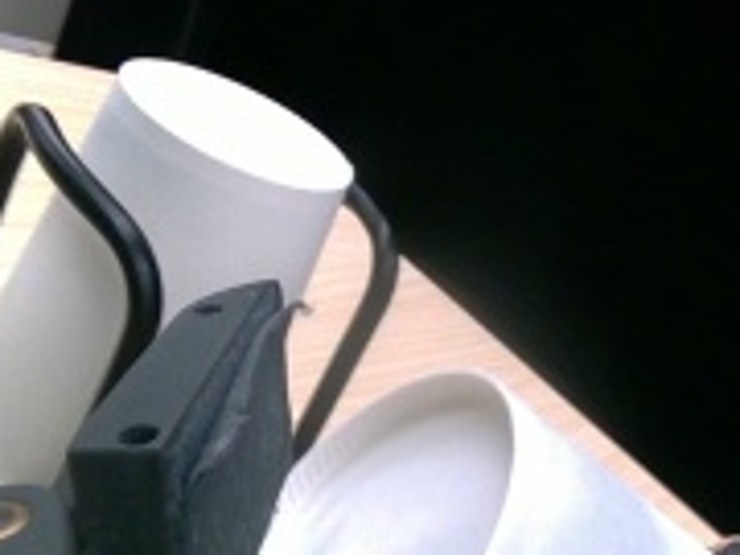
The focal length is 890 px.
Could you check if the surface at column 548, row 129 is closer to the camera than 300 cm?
yes
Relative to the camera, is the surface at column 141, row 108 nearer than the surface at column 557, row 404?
yes
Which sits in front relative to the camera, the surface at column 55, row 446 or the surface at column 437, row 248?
surface at column 55, row 446
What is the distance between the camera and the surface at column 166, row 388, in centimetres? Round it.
8
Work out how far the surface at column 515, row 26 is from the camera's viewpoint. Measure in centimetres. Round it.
121
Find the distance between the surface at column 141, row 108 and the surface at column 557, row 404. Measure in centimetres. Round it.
39
